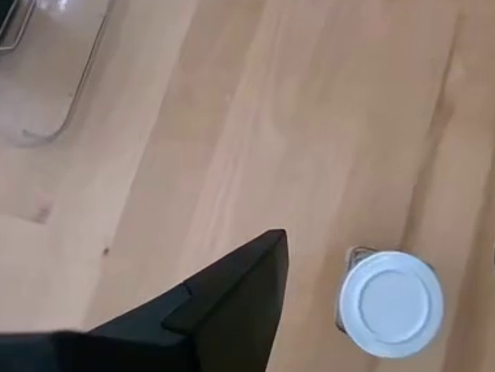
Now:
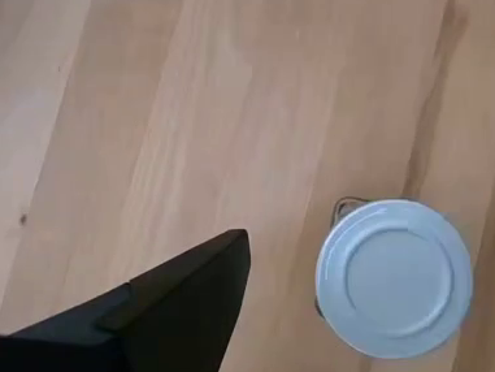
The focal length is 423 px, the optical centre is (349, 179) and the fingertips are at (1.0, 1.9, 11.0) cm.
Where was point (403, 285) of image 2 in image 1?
[398, 308]
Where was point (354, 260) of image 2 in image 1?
[365, 291]
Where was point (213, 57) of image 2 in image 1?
[257, 132]
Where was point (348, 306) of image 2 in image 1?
[361, 321]
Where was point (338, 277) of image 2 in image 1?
[354, 302]
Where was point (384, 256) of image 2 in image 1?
[386, 289]
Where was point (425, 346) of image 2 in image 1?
[414, 349]
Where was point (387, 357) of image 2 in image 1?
[388, 356]
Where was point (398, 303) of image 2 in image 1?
[394, 319]
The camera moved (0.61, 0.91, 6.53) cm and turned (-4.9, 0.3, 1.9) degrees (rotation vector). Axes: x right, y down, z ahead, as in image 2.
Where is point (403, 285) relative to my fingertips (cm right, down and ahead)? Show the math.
Same point in image 1: (398, 308)
Lens distortion: small
Without the rotation = (398, 308) rotated by (4.9, -0.3, -1.9) degrees = (398, 268)
Disparity in y = 268 - 285 = -17 px
Pixels from centre = 268 - 179 = 89 px
Depth = (focal length * move down - pixels from centre * move ahead) / disparity = (423 * 0.91 - 89 * 6.53) / (-17) = (384.93 - 581.17) / (-17) = -196.24 / (-17) = 11.5 cm
Right of the camera = (x - centre x) * depth / focal length = (403 - 349) * 11.5 / 423 = 1.5 cm
Down from the camera = (y - centre y) * depth / focal length = (285 - 179) * 11.5 / 423 = 2.9 cm
Offset = (right, down, depth) - fingertips = (1.5, 2.9, 11.5) - (1.0, 1.9, 11.0) = (0.5, 1.0, 0.5) cm
Would the fingertips close on that exact spot? maybe
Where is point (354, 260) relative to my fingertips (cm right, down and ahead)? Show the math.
Same point in image 1: (365, 291)
Lens distortion: small
Without the rotation = (365, 291) rotated by (4.9, -0.3, -1.9) degrees = (366, 253)
Disparity in x = 366 - 354 = 12 px
Pixels from centre = 366 - 349 = 17 px
Depth = (focal length * move right - pixels from centre * move ahead) / disparity = (423 * 0.61 - 17 * 6.53) / 12 = (258.03 - 111.01) / 12 = 147.02 / 12 = 12.3 cm
Right of the camera = (x - centre x) * depth / focal length = (354 - 349) * 12.3 / 423 = 0.1 cm
Down from the camera = (y - centre y) * depth / focal length = (260 - 179) * 12.3 / 423 = 2.4 cm
Offset = (right, down, depth) - fingertips = (0.1, 2.4, 12.3) - (1.0, 1.9, 11.0) = (-0.9, 0.5, 1.3) cm
Would the fingertips close on that exact spot? maybe
